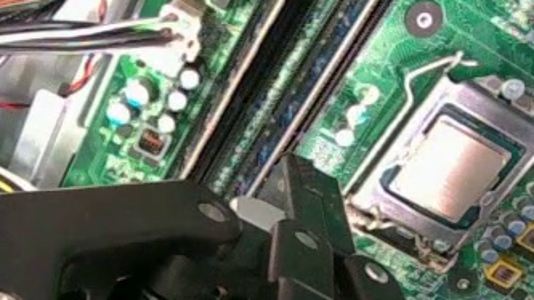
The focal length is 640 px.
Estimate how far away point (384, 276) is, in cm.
13.2
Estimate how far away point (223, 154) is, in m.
0.224
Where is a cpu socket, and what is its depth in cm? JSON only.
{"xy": [449, 158], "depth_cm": 21.9}
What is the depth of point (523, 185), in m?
0.229
